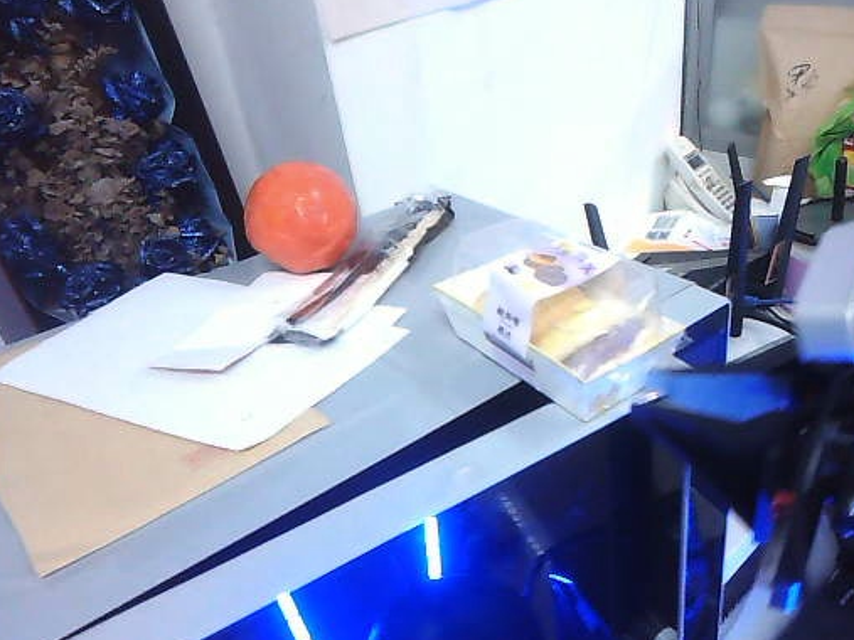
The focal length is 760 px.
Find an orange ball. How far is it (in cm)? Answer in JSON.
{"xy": [300, 216], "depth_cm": 52.3}
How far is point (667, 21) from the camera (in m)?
1.090
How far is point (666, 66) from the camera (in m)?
1.125
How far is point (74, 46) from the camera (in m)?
0.654
